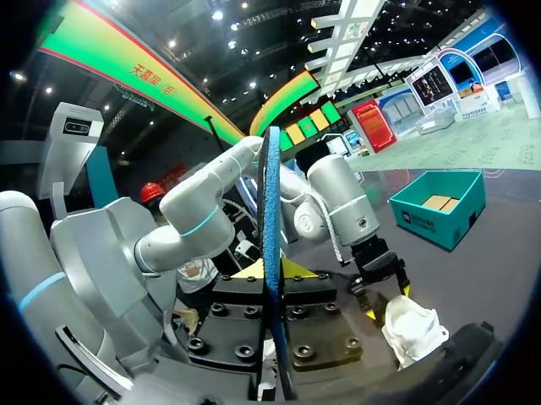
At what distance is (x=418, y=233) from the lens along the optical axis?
53.0 cm

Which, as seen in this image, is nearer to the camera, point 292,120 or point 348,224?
point 348,224

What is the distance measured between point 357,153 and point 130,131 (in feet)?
30.558

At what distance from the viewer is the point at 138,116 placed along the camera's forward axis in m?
4.560

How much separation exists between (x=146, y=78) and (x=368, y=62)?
9.315m

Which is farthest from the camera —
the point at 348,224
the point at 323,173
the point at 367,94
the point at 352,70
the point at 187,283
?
the point at 367,94

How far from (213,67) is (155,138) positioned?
12.039 ft

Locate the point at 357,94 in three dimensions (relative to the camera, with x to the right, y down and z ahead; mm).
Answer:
(4245, -5104, 7466)

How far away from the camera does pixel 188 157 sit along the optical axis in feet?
21.143

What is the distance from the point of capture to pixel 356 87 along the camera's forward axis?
24.568 feet

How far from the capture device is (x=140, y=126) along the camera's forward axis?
16.451 ft

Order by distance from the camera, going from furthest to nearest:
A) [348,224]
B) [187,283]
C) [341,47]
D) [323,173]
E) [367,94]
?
[367,94] > [341,47] > [187,283] > [323,173] > [348,224]

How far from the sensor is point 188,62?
4.156m

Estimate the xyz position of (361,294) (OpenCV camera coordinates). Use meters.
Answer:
(0.186, 0.214, 0.307)

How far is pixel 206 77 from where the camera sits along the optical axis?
16.872ft

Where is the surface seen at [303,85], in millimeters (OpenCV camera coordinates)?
(1194, -4533, 6427)

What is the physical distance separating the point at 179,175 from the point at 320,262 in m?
6.622

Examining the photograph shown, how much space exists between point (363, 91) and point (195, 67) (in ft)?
26.276

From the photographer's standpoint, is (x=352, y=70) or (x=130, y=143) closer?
(x=130, y=143)

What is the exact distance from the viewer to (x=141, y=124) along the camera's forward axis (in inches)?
194.51

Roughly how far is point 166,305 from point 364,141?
781.3cm

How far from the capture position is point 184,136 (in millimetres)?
6458

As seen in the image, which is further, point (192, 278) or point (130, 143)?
point (130, 143)
